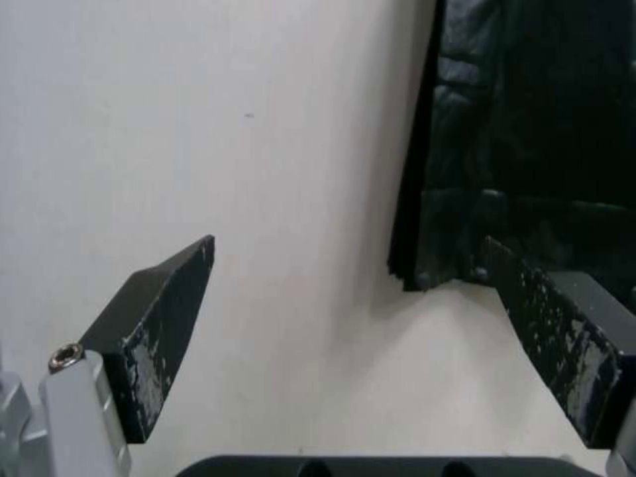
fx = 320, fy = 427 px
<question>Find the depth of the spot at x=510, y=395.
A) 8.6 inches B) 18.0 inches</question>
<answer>B</answer>
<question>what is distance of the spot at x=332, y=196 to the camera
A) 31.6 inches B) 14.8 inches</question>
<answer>B</answer>
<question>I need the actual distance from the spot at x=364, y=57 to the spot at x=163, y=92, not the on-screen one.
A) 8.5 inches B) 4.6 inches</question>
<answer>A</answer>
